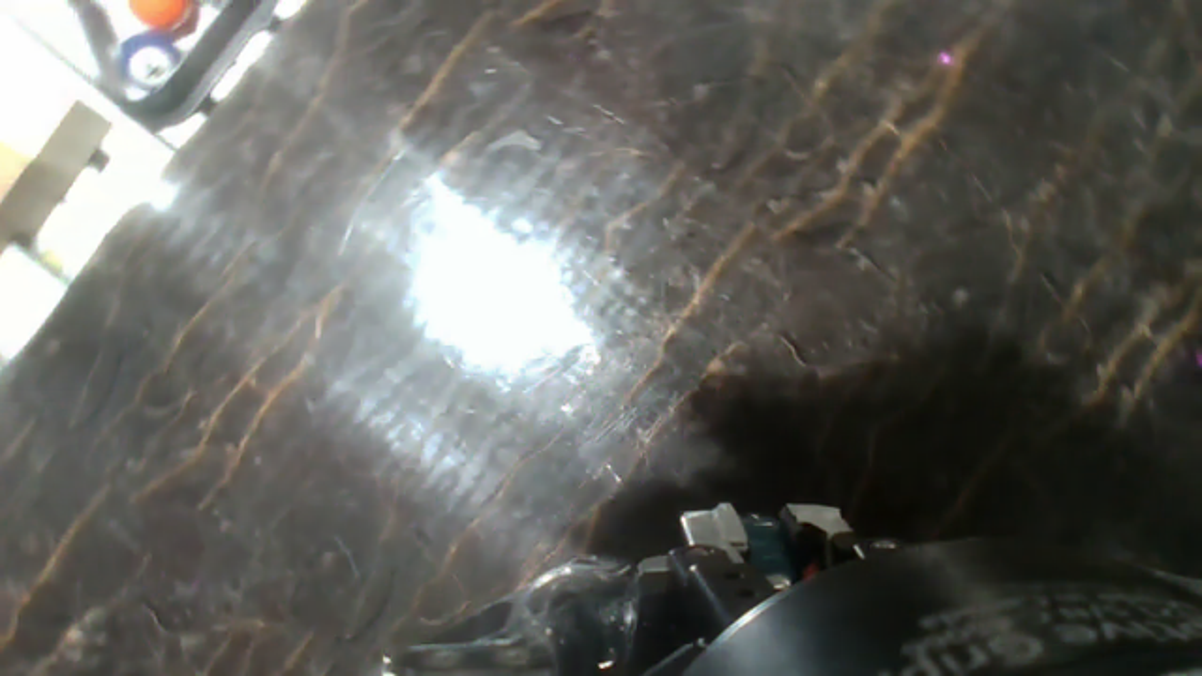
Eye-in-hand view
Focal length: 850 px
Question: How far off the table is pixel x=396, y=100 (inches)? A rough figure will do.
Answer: 0 inches

